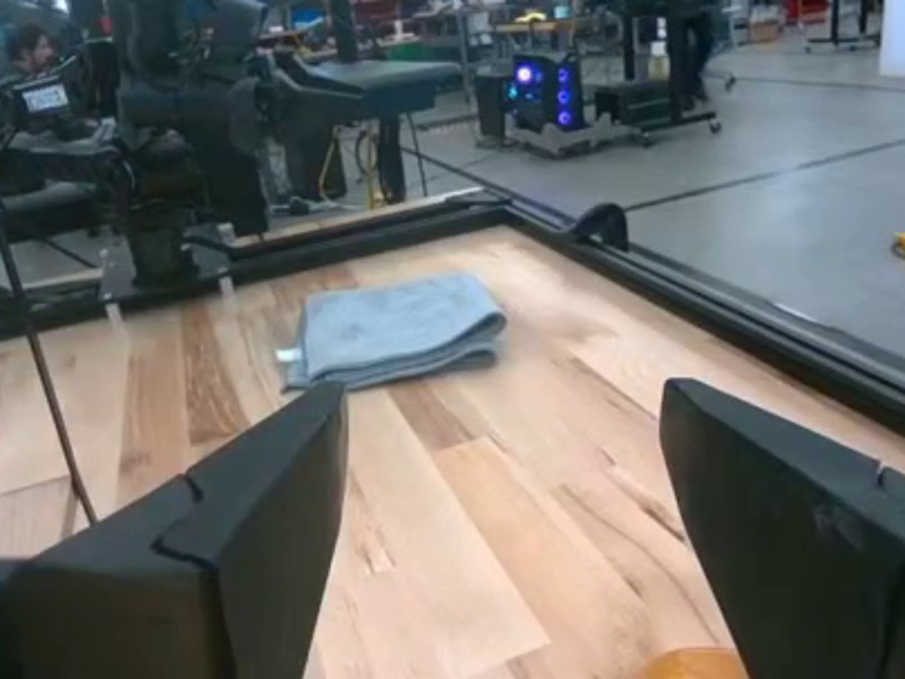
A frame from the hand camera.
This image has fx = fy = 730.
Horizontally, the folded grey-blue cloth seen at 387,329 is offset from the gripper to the left.
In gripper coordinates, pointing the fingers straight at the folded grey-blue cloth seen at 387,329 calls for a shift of 4.8 cm left and 17.5 cm down.
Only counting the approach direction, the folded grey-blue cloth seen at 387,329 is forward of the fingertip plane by 40.9 cm.
